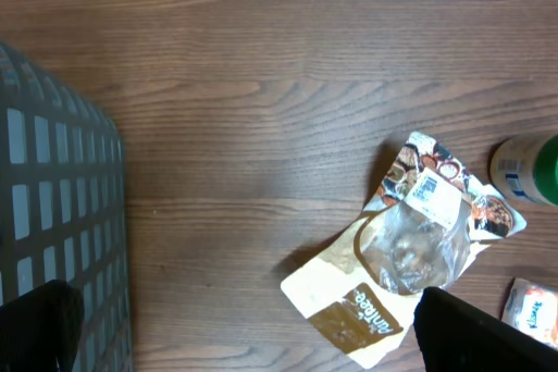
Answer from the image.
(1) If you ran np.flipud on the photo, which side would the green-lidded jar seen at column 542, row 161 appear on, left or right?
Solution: Right
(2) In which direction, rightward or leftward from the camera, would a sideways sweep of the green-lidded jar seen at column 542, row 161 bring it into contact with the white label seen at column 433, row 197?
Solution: Leftward
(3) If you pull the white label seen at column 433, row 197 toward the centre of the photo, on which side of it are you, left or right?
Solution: Left
